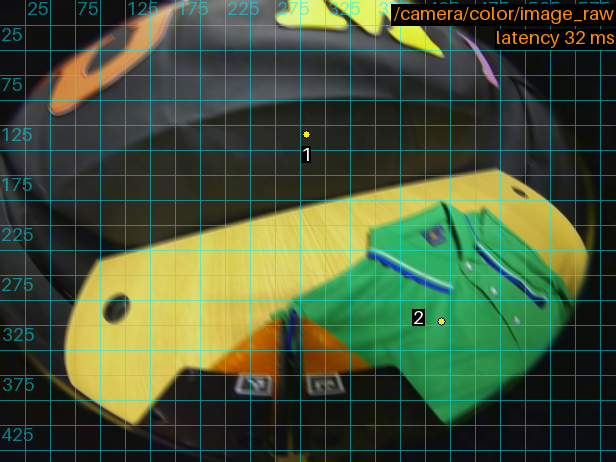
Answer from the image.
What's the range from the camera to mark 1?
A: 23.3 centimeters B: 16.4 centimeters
A
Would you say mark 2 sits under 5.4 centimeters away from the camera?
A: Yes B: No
B
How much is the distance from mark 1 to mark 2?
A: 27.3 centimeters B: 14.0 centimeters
A
